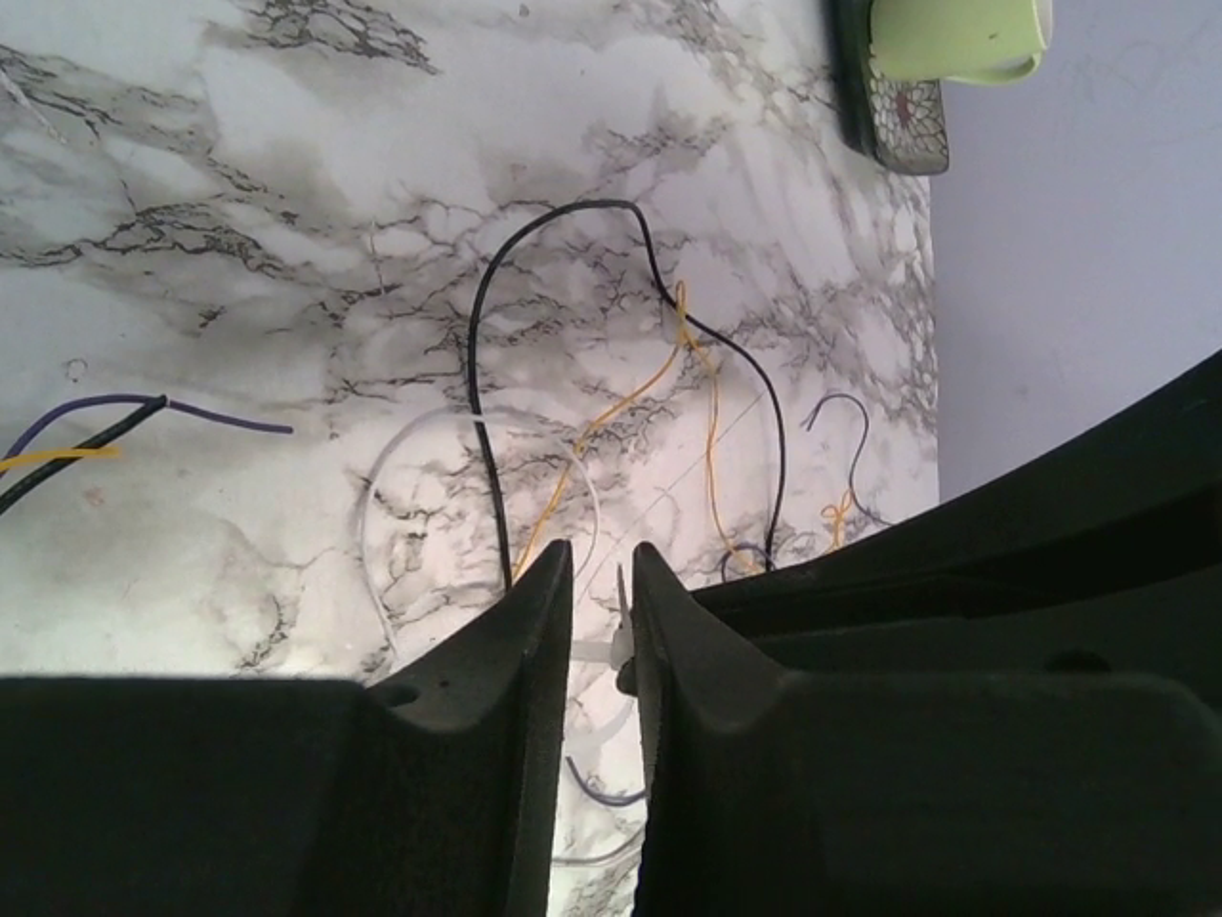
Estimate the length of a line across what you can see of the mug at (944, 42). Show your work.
Real span ≈ 11.4 cm
Edges: (871, 42), (1049, 42)
Span in the image = 1049 - 871 = 178 px
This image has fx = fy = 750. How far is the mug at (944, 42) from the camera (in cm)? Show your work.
Depth = focal length × real span / span in the image = 750 × 11.4 / 178 = 48.0 cm
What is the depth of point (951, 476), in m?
0.748
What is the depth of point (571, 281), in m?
0.289
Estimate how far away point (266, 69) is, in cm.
19.5
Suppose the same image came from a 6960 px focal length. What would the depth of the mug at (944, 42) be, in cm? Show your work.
Depth = focal length × real span / span in the image = 6960 × 11.4 / 178 = 445.8 cm
